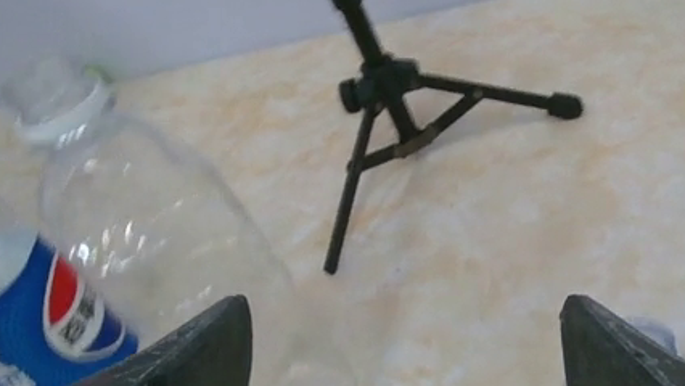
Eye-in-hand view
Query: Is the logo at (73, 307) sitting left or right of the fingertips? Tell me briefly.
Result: Left.
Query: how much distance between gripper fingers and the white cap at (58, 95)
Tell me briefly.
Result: Close to 138 millimeters.
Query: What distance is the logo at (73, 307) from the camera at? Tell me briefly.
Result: Roughly 297 millimeters from the viewpoint.
